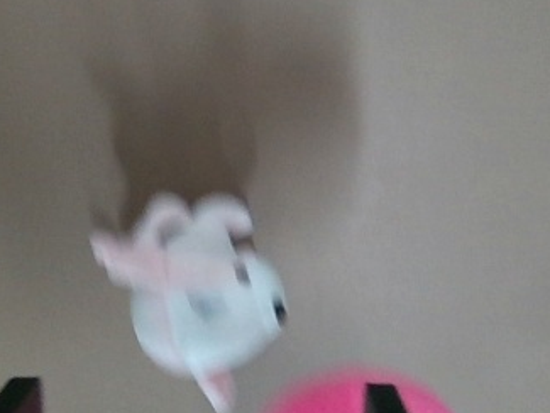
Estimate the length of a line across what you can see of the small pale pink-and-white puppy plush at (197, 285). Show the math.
Real size ~ 15.8 cm
Endpoints: (154, 199), (238, 365)
Size in the image = sqrt((238 - 154)**2 + (365 - 199)**2) = 186 px
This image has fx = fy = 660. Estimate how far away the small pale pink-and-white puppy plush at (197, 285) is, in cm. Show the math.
Distance from the camera = focal length * real size / size in the image = 660 * 15.8 / 186 = 56.1 cm
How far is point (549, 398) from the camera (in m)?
0.65
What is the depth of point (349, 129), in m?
0.53
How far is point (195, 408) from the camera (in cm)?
67.7
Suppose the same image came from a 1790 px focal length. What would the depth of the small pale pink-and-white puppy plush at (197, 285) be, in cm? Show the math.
Distance from the camera = focal length * real size / size in the image = 1790 * 15.8 / 186 = 152.1 cm
